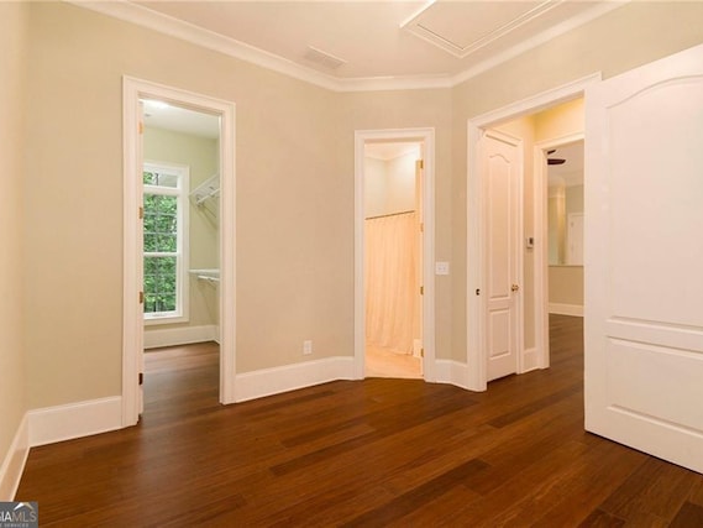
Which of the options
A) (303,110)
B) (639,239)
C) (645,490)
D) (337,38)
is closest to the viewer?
(645,490)

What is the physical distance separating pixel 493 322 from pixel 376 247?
2121 millimetres

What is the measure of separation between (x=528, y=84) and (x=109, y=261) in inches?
139

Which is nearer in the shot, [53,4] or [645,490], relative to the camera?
[645,490]

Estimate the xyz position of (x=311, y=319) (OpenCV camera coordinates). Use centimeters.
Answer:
(-39, 55, 344)

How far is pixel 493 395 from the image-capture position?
124 inches

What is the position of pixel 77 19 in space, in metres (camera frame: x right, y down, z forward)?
(-1.88, -1.68, 2.39)

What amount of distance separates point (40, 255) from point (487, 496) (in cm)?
305

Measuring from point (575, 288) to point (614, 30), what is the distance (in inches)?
277

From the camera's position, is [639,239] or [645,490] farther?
[639,239]

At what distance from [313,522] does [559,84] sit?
10.7 feet

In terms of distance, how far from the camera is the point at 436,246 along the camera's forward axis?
3.46m

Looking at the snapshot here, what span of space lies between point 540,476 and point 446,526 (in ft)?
2.40

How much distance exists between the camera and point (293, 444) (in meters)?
2.29

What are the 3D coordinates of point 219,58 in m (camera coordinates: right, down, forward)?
(-1.12, -1.73, 2.93)

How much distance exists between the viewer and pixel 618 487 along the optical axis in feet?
6.01

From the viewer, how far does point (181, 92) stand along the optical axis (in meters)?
2.75

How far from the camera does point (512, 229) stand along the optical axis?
3.68 meters

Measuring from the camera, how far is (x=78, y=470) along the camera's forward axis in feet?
6.57

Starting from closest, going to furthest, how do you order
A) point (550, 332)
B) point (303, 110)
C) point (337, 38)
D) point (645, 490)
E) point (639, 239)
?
point (645, 490) < point (639, 239) < point (337, 38) < point (303, 110) < point (550, 332)

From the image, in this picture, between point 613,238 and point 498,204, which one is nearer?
point 613,238

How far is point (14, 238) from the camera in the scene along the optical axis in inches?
77.6

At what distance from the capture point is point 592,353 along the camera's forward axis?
239 centimetres
